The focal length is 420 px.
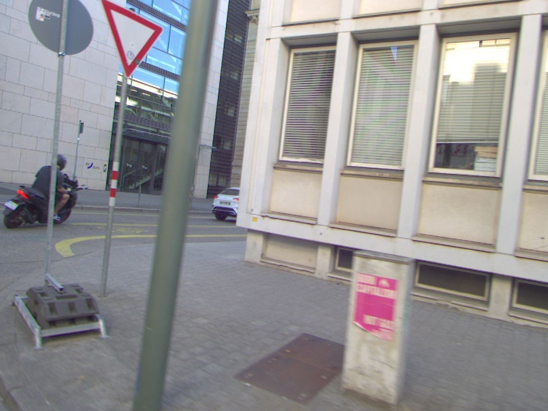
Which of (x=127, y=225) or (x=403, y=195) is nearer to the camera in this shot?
(x=403, y=195)

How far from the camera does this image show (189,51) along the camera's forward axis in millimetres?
2537

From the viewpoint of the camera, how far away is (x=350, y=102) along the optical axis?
678 centimetres

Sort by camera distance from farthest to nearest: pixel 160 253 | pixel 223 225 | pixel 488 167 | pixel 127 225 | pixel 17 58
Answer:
pixel 17 58
pixel 223 225
pixel 127 225
pixel 160 253
pixel 488 167

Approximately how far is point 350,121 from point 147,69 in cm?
334

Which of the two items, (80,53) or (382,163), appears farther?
(382,163)

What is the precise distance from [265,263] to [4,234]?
17.1ft

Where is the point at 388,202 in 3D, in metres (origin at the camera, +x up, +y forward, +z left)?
(0.05, 6.46, -1.78)

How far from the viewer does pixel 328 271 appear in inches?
269

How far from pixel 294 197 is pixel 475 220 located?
2.89 metres

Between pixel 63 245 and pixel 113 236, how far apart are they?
6.09 ft

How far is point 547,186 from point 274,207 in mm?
4139

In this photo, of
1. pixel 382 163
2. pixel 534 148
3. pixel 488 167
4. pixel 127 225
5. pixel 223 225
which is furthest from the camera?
pixel 223 225

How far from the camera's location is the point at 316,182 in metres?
7.07

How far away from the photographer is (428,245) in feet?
19.4

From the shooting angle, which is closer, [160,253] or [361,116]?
[361,116]

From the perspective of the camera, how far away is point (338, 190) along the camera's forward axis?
6.78 meters

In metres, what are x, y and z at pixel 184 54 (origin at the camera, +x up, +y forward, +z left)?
(0.89, 2.57, 0.54)

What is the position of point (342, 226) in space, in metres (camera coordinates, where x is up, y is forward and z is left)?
(-0.32, 6.68, -1.09)

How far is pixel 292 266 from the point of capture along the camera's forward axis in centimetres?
716

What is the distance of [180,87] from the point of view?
2.56 metres

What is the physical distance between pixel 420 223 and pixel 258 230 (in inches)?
107

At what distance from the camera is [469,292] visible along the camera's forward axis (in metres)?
5.96
